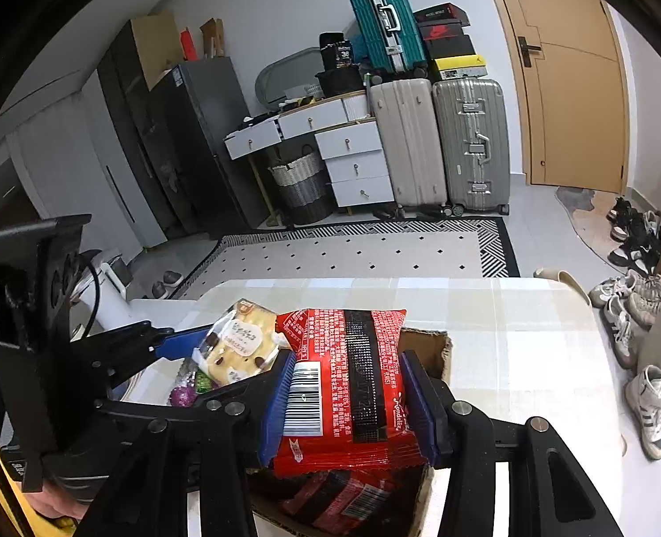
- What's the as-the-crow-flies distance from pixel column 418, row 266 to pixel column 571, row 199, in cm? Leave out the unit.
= 145.2
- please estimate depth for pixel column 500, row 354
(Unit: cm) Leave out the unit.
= 26.7
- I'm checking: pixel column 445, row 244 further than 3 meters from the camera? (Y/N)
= N
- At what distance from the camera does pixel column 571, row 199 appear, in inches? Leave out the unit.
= 53.9
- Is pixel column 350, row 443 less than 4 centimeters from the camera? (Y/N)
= N
